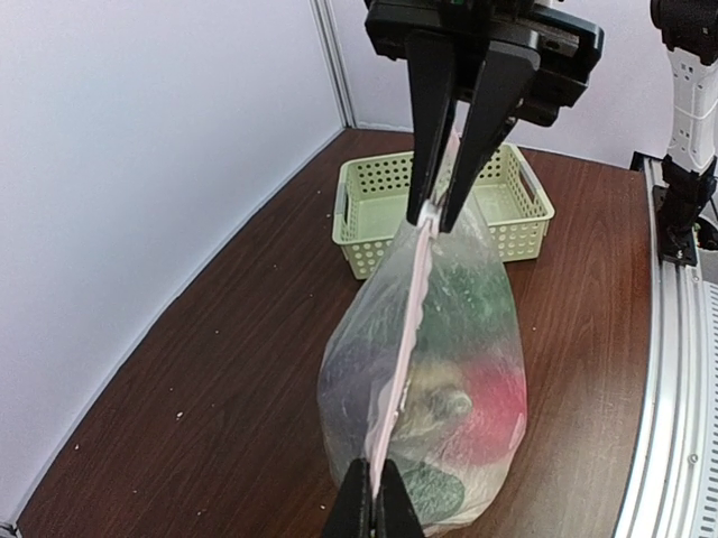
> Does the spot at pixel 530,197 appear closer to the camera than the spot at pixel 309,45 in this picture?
Yes
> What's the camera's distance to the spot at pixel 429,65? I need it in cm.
The camera is 12.8 cm from the spot at pixel 429,65.
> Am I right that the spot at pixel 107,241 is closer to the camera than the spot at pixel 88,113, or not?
No
